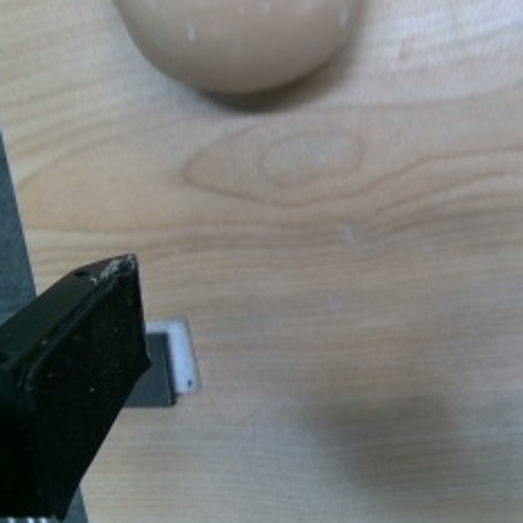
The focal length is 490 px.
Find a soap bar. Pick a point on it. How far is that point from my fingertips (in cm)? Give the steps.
Where the fingertips would meet: pixel (353, 302), depth ≈ 11.4 cm
Soap bar: pixel (230, 46), depth ≈ 9.3 cm
Ahead = object depth - fingertip depth = 9.3 - 11.4 = -2.1 cm
Right of the fingertips ≈ -2.5 cm
Down from the fingertips ≈ -5.0 cm
Total distance = √(ahead² + right² + down²) = √((-2.1)² + (-2.5)² + (-5.0)²) = 6.0 cm
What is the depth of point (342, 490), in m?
0.134
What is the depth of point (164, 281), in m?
0.128
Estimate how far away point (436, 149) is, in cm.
11.4
